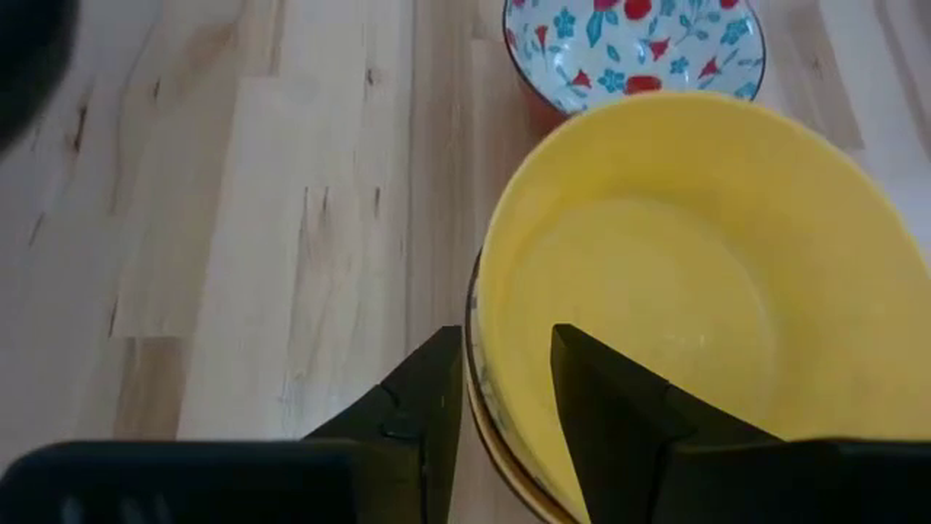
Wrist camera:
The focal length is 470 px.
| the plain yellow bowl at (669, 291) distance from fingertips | 71 millimetres. |
